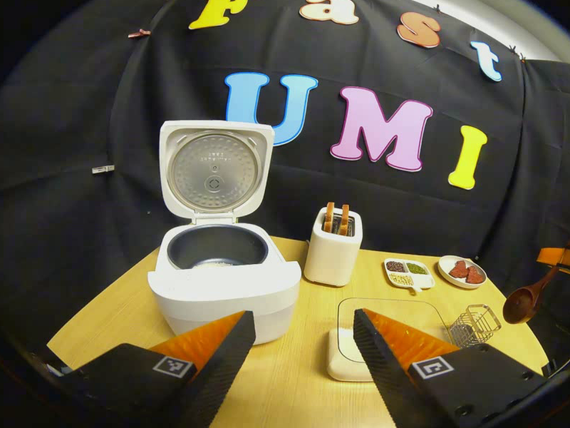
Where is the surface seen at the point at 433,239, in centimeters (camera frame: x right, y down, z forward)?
(63.7, 12.8, 82.7)

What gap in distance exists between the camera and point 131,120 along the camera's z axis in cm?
71.9

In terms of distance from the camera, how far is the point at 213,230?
0.515 meters

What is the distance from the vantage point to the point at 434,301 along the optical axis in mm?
504

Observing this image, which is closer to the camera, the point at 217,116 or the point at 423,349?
the point at 423,349

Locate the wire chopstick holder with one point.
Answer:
[475,323]

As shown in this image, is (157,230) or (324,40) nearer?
(324,40)

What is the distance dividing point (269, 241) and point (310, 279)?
0.189 m

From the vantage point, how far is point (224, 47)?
63.6 centimetres

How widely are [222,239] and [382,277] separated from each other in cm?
48.3

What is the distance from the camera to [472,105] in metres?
0.601

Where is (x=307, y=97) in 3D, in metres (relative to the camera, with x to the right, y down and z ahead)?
(0.072, -0.462, 0.698)

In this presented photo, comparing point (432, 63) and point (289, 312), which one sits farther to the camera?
point (432, 63)

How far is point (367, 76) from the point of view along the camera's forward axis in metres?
0.642

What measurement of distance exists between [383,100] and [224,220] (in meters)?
0.703

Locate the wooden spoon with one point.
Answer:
(523, 302)

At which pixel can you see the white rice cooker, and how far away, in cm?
(221, 284), 29.0 cm

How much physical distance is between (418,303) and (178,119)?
3.487ft

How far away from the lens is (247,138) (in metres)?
0.459

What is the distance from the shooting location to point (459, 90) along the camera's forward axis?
58.7 centimetres

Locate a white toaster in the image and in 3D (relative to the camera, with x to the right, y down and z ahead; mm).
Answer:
[333,252], at (115, 107, 534)
